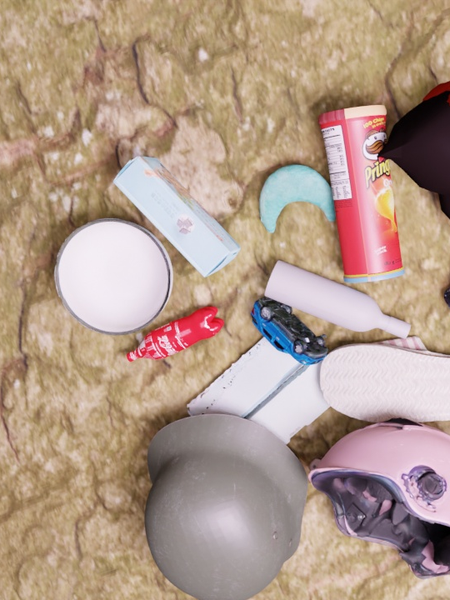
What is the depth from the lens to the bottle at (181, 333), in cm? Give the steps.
Edges: (128, 360), (220, 318)
Real span parallel to the image plane ≈ 13.9 cm
Span in pixels = √((220 - 128)² + (360 - 318)²) = 101 px
Focal length ≈ 760 px
Depth = focal length · real span / span in pixels = 760 · 13.9 / 101 = 104.6 cm
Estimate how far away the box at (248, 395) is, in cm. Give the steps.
Edges: (187, 407), (328, 406)
Real span parallel to the image plane ≈ 19.4 cm
Span in pixels = √((328 - 187)² + (407 - 406)²) = 141 px
Depth = focal length · real span / span in pixels = 760 · 19.4 / 141 = 104.6 cm
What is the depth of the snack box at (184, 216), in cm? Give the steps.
Edges: (126, 162), (226, 266)
Real span parallel to the image plane ≈ 18.8 cm
Span in pixels = √((226 - 126)² + (266 - 162)²) = 144 px
Depth = focal length · real span / span in pixels = 760 · 18.8 / 144 = 99.2 cm
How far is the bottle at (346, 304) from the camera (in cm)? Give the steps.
Edges: (269, 276), (409, 332)
Real span parallel to the image plane ≈ 20.1 cm
Span in pixels = √((409 - 269)² + (332 - 276)²) = 151 px
Depth = focal length · real span / span in pixels = 760 · 20.1 / 151 = 101.2 cm
